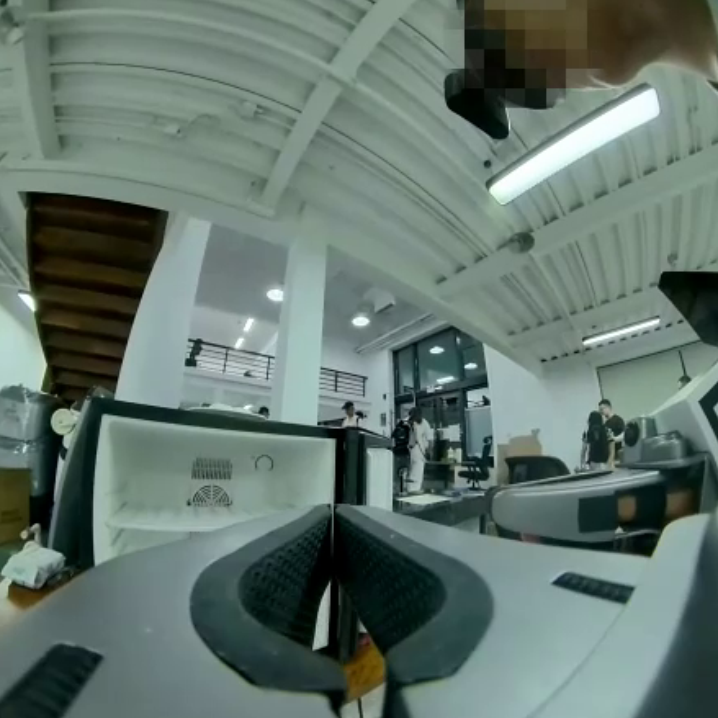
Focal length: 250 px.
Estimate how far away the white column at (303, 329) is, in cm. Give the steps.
True size: about 26.8 cm
Edges: (279, 328), (323, 331)
Apparent size = sqrt((323 - 279)^2 + (331 - 328)^2) = 44 px
Depth = focal length * true size / apparent size = 250 * 26.8 / 44 = 152.3 cm
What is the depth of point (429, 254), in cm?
201.5
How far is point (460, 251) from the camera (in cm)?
191.3
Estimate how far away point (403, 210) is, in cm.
160.6
